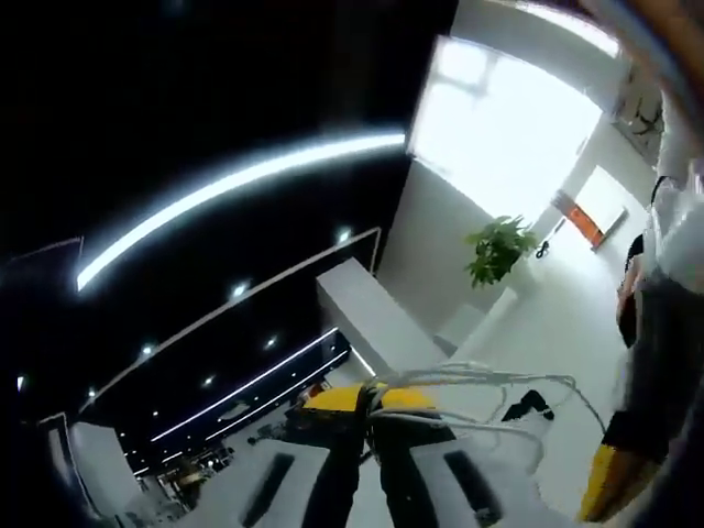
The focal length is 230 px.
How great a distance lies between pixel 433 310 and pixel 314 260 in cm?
188.0

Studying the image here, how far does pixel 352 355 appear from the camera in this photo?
552.2 centimetres

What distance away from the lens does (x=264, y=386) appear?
4465 millimetres

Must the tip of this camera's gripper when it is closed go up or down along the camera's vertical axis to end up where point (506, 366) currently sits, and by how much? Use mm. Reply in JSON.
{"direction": "down", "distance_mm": 151}

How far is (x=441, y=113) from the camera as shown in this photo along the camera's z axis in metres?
1.93

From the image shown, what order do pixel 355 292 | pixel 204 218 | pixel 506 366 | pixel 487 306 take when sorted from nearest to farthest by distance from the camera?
pixel 506 366 < pixel 204 218 < pixel 487 306 < pixel 355 292

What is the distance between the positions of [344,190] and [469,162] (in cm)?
144.6

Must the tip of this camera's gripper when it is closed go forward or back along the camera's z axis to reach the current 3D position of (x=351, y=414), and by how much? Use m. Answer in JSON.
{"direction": "back", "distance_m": 0.040}

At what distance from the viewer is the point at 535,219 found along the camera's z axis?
175.0 centimetres

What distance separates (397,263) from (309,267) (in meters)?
1.35

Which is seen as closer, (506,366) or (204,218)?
(506,366)

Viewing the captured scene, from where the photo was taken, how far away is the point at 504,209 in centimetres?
199.5

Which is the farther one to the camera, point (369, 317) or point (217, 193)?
point (369, 317)

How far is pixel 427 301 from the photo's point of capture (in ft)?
11.11

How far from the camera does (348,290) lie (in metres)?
3.12

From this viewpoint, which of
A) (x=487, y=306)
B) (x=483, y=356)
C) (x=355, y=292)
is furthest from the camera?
(x=355, y=292)

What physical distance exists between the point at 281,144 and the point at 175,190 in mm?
1001

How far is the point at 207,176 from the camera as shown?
1.45 metres

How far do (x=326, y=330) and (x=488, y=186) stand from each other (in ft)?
12.32

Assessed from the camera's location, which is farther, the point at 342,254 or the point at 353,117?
the point at 342,254

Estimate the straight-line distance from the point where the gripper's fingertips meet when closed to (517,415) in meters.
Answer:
0.27

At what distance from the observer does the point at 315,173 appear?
2.17 metres

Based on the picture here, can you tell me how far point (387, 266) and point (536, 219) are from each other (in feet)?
8.06

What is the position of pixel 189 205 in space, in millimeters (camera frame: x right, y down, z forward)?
(-1308, -546, 1321)

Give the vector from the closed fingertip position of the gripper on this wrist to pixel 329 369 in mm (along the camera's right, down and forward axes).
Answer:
(-830, 2195, 5224)

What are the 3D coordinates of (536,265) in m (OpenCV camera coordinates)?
(0.920, -0.064, 0.983)

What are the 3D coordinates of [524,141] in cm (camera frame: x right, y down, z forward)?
(147.3, -124.8, 146.2)
